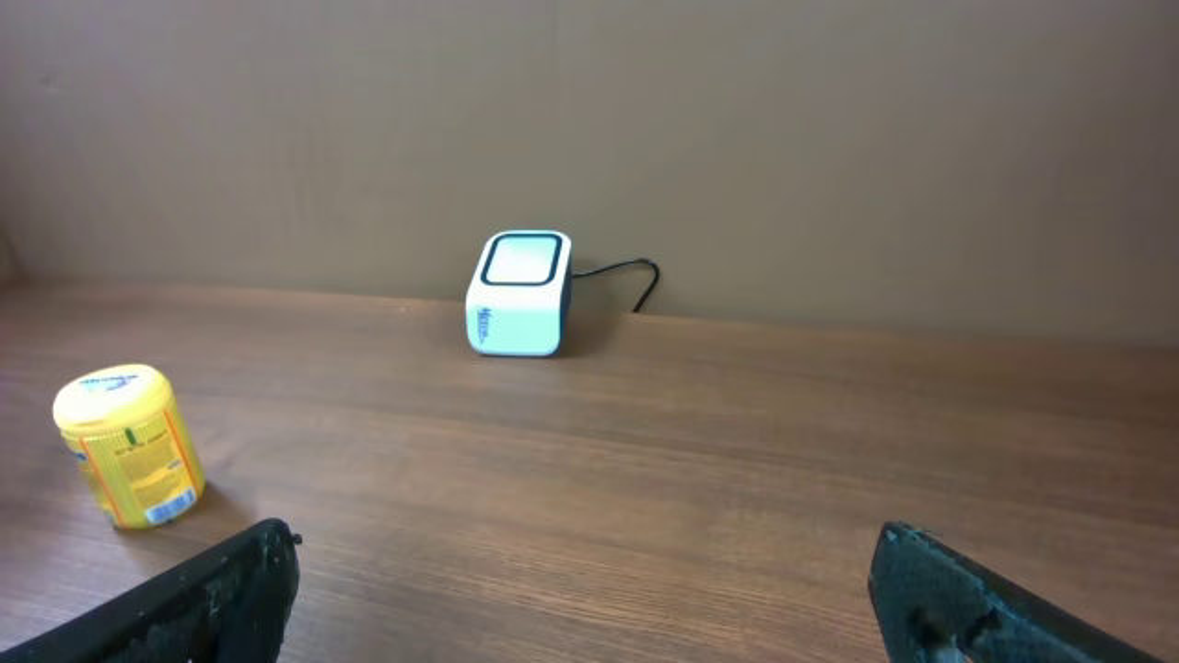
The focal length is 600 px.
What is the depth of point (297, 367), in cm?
56.3
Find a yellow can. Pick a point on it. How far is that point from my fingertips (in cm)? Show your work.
Where the fingertips would meet: pixel (582, 548), depth ≈ 9.5 cm
Yellow can: pixel (116, 415), depth ≈ 33.6 cm
Forward = object depth - fingertip depth = 33.6 - 9.5 = 24.1 cm
Right of the fingertips ≈ -26.5 cm
Down from the fingertips ≈ 1.4 cm
Distance = sqrt(forward^2 + right^2 + down^2) = sqrt(24.1^2 + (-26.5)^2 + 1.4^2) = 35.8 cm
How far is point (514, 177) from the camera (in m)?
0.636
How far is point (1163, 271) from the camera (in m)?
0.524
